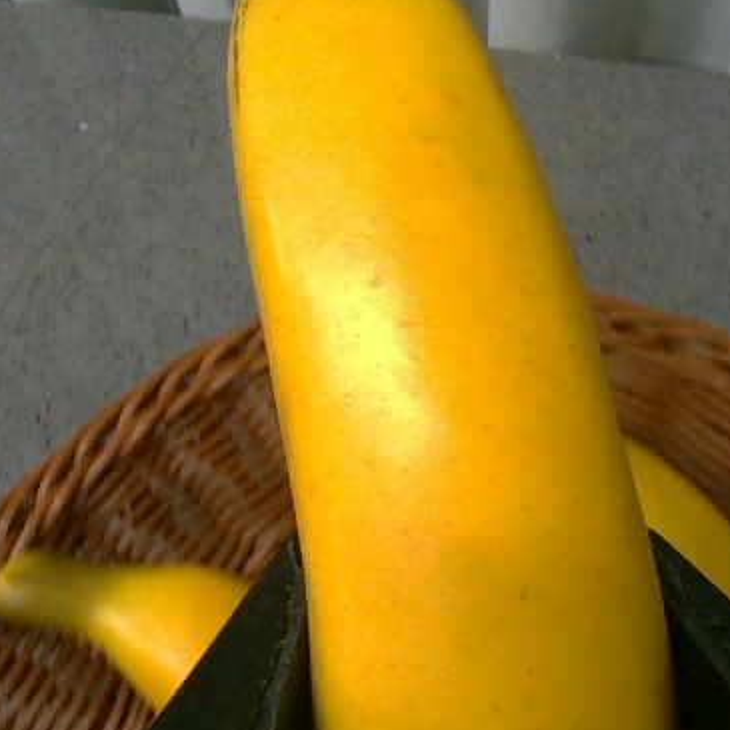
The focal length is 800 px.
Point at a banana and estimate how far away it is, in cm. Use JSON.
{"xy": [439, 423], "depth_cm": 7.3}
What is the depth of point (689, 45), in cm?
38.1
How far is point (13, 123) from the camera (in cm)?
39.2
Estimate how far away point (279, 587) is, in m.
0.084
